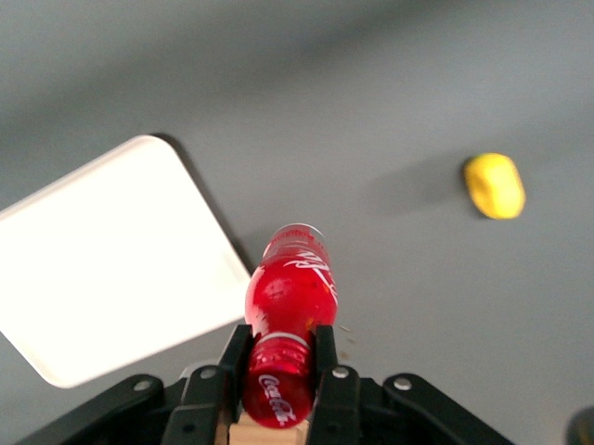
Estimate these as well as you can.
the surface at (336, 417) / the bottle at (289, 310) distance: 8.1 centimeters
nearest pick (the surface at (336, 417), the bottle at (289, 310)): The surface at (336, 417)
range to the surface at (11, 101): 41.3 centimeters
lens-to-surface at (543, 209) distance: 43.9 centimeters
